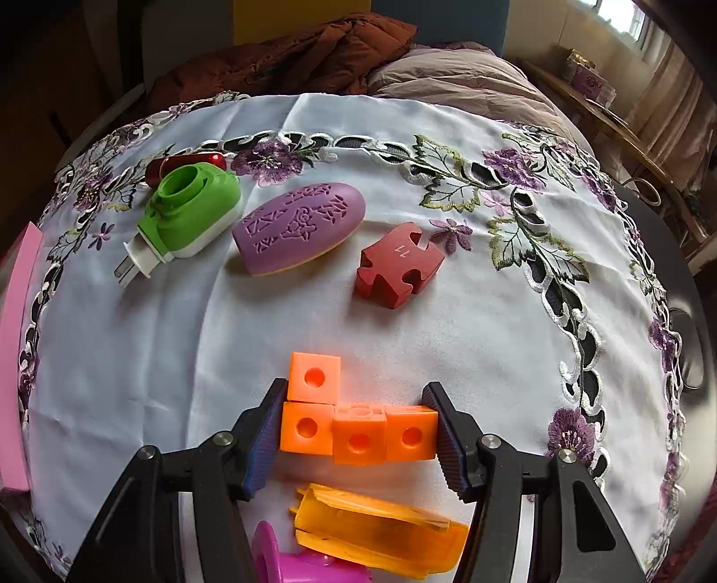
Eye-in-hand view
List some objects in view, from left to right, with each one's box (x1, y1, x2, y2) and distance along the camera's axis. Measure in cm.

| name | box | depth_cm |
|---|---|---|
| green plug-in device | [114, 162, 241, 287] | 12.0 |
| dark red glossy object | [145, 152, 227, 188] | 14.7 |
| magenta plastic object | [232, 183, 366, 275] | 12.7 |
| orange plastic part | [290, 483, 469, 579] | 9.1 |
| red puzzle piece block | [355, 222, 444, 309] | 13.2 |

